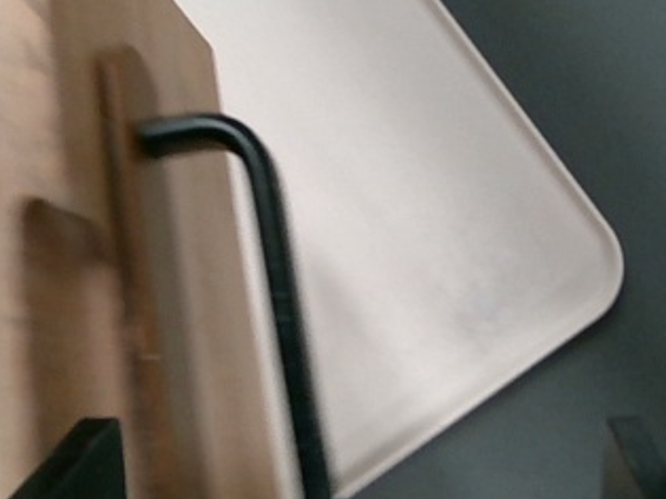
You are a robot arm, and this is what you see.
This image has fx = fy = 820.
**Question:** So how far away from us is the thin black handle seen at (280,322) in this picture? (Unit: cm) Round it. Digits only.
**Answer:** 20

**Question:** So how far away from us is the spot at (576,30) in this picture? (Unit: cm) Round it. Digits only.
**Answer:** 45

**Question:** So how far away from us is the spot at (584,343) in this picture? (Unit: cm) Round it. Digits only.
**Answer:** 43

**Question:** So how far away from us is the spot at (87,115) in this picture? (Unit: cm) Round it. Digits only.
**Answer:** 17

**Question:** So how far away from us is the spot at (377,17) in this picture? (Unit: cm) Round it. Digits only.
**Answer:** 47

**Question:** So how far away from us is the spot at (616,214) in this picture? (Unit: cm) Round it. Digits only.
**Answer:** 44

